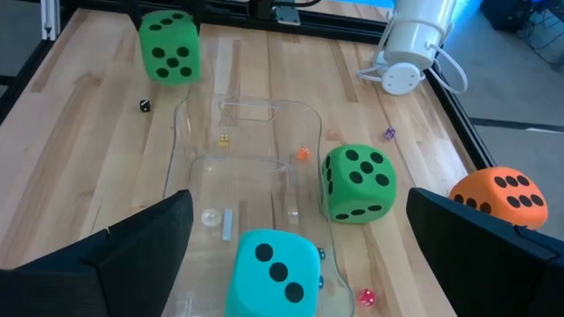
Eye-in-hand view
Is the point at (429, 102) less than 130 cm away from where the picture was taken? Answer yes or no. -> Yes.
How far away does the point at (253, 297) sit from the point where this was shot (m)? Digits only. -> 0.246
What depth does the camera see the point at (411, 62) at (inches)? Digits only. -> 21.0
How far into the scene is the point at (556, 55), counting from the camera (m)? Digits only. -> 2.804
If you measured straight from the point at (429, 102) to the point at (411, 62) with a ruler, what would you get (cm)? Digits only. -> 10.3
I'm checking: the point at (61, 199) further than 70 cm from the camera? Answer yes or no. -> No.
